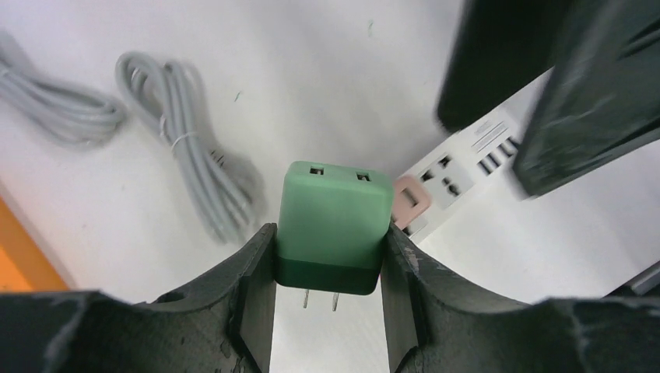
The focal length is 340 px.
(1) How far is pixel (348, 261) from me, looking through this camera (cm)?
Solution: 12.4 cm
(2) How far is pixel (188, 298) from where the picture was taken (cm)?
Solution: 7.1 cm
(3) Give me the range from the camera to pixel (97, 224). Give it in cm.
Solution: 27.5 cm
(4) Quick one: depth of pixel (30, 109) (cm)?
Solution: 25.0 cm
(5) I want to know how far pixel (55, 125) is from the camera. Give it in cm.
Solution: 25.1 cm
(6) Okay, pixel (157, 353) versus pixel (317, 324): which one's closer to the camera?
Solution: Pixel (157, 353)
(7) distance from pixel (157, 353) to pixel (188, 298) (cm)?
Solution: 2.3 cm
